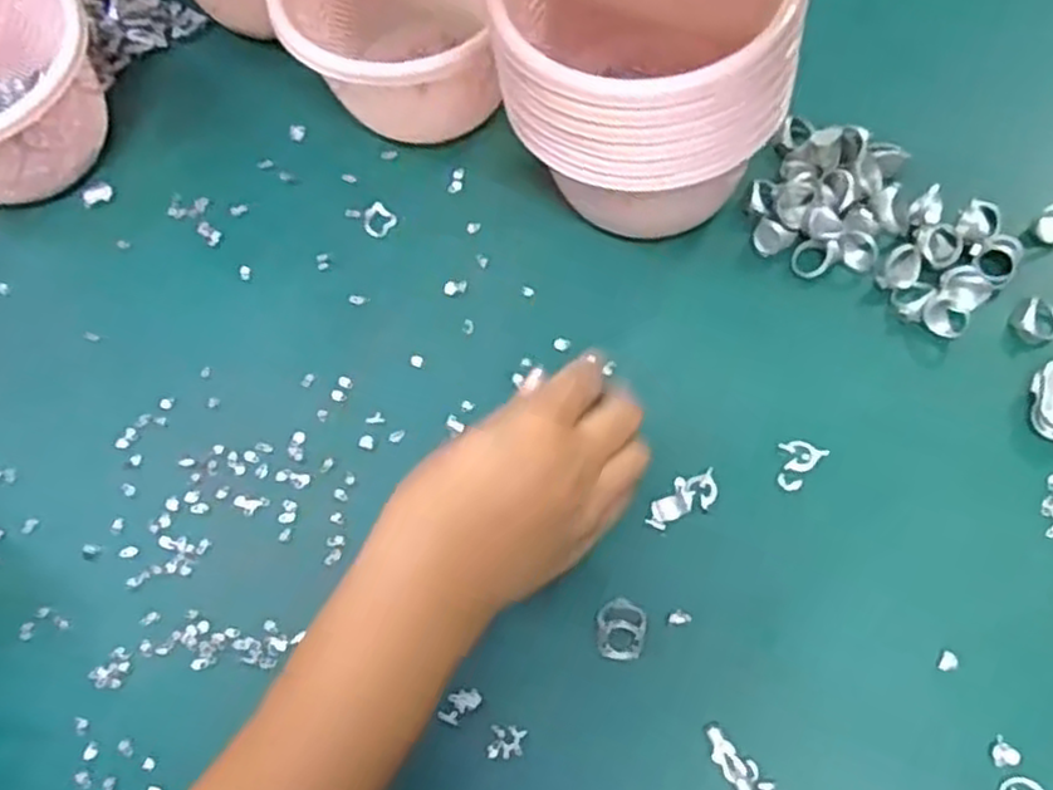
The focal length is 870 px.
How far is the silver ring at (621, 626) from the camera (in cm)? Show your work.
Edge pixels: (621, 598), (621, 662)
Physical size ≈ 3.1 cm
Size in the image = 662 - 598 = 64 px
Depth = focal length · physical size / size in the image = 870 · 3.1 / 64 = 42.1 cm
